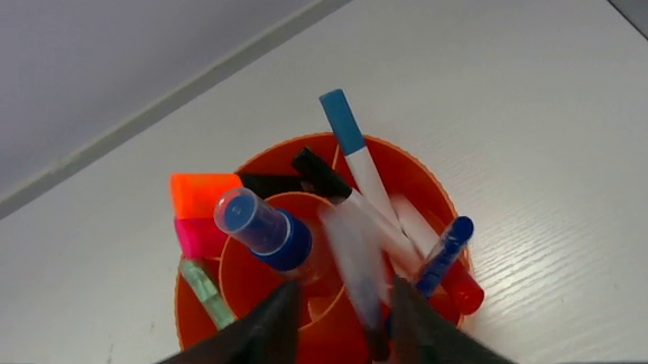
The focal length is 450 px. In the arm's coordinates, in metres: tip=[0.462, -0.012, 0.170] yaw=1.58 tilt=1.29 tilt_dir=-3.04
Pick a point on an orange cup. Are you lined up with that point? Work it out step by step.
Orange cup: pixel (332, 346)
Going straight down, the gripper lands at: (370, 308)
Error right in the image ≈ -0.025 m
Error up in the image ≈ -0.010 m
Image right, in the arm's axes = (cos(yaw), sin(yaw)) = (cos(1.58), sin(1.58)) = (-0.009, 1.000)
Image up, in the arm's axes = (-sin(yaw), cos(yaw)) = (-1.000, -0.009)
Move = error right · image right + error up · image up = -0.025 · (-0.009, 1.000) + (-0.010) · (-1.000, -0.009) = (0.010, -0.025) m
Target = tip + move = (0.462, -0.012) + (0.010, -0.025) = (0.472, -0.037) m
Length of the move = √(0.010² + (-0.025)²) = 0.027 m
Lined up (within 0.02 m)? 0.027 ≥ 0.02, so no
